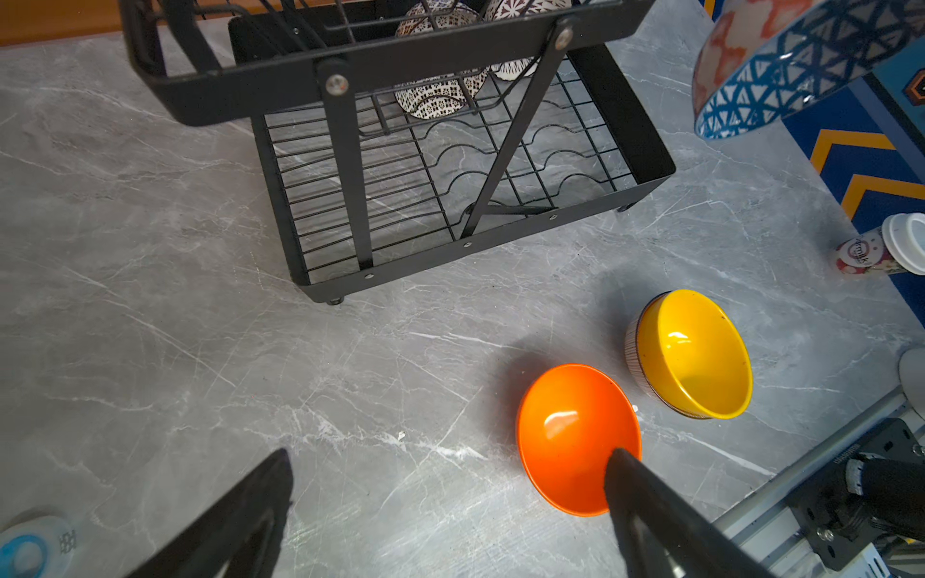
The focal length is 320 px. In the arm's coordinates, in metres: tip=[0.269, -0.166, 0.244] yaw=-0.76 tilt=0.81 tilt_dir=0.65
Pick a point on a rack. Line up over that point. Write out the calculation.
Rack: pixel (396, 193)
Where the gripper would land: (412, 421)
Gap right in the image ≈ -0.027 m
Gap up in the image ≈ 0.228 m
Image right, in the arm's axes = (cos(yaw), sin(yaw)) = (cos(-0.76), sin(-0.76)) = (0.725, -0.689)
Image up, in the arm's axes = (-sin(yaw), cos(yaw)) = (0.689, 0.725)
Move = gap right × image right + gap up × image up = -0.027 × (0.725, -0.689) + 0.228 × (0.689, 0.725) = (0.138, 0.184) m
Goal = tip + move = (0.269, -0.166) + (0.138, 0.184) = (0.407, 0.018) m
Length of the move = √(0.138² + 0.184²) = 0.230 m
Lined up to begin with (within 0.02 m)? 0.230 ≥ 0.02, so no
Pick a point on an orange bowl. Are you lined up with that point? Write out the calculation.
Orange bowl: pixel (576, 418)
Where the gripper would land: (412, 421)
Gap right in the image ≈ 0.158 m
Gap up in the image ≈ 0.002 m
Image right, in the arm's axes = (cos(yaw), sin(yaw)) = (cos(-0.76), sin(-0.76)) = (0.725, -0.689)
Image up, in the arm's axes = (-sin(yaw), cos(yaw)) = (0.689, 0.725)
Move = gap right × image right + gap up × image up = 0.158 × (0.725, -0.689) + 0.002 × (0.689, 0.725) = (0.116, -0.107) m
Goal = tip + move = (0.269, -0.166) + (0.116, -0.107) = (0.385, -0.273) m
Length of the move = √(0.116² + (-0.107)²) = 0.158 m
Lined up (within 0.02 m)? 0.158 ≥ 0.02, so no
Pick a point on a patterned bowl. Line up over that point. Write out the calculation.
Patterned bowl: pixel (785, 51)
Where the gripper would land: (412, 421)
Gap right in the image ≈ 0.210 m
Gap up in the image ≈ 0.210 m
Image right, in the arm's axes = (cos(yaw), sin(yaw)) = (cos(-0.76), sin(-0.76)) = (0.725, -0.689)
Image up, in the arm's axes = (-sin(yaw), cos(yaw)) = (0.689, 0.725)
Move = gap right × image right + gap up × image up = 0.210 × (0.725, -0.689) + 0.210 × (0.689, 0.725) = (0.297, 0.008) m
Goal = tip + move = (0.269, -0.166) + (0.297, 0.008) = (0.566, -0.158) m
Length of the move = √(0.297² + 0.008²) = 0.297 m
Lined up to begin with (within 0.02 m)? 0.297 ≥ 0.02, so no
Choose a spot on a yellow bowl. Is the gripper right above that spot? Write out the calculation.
Yellow bowl: pixel (689, 356)
Where the gripper would land: (412, 421)
Gap right in the image ≈ 0.284 m
Gap up in the image ≈ 0.059 m
Image right, in the arm's axes = (cos(yaw), sin(yaw)) = (cos(-0.76), sin(-0.76)) = (0.725, -0.689)
Image up, in the arm's axes = (-sin(yaw), cos(yaw)) = (0.689, 0.725)
Move = gap right × image right + gap up × image up = 0.284 × (0.725, -0.689) + 0.059 × (0.689, 0.725) = (0.247, -0.153) m
Goal = tip + move = (0.269, -0.166) + (0.247, -0.153) = (0.516, -0.319) m
Length of the move = √(0.247² + (-0.153)²) = 0.291 m
Lined up (within 0.02 m)? 0.291 ≥ 0.02, so no
